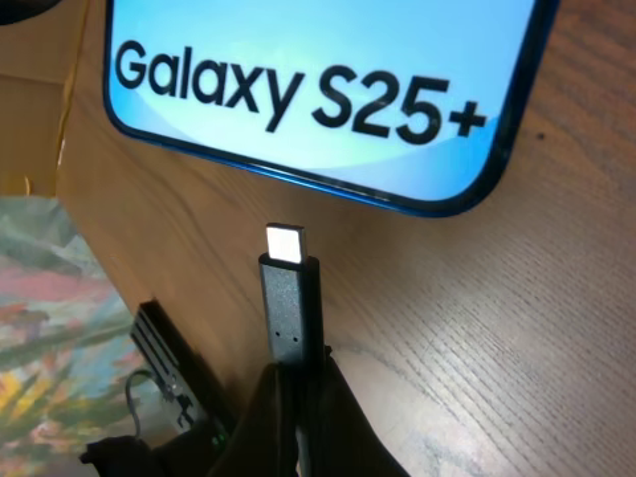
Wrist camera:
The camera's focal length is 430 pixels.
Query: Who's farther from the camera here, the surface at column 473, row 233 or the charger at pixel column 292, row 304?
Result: surface at column 473, row 233
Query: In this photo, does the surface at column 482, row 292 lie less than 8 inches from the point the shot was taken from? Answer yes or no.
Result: No
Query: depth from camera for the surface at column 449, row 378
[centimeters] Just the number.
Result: 31.4
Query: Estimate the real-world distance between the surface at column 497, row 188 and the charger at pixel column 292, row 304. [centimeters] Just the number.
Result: 23.2
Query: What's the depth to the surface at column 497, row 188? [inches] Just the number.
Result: 11.1
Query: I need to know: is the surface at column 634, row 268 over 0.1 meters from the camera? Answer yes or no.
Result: Yes
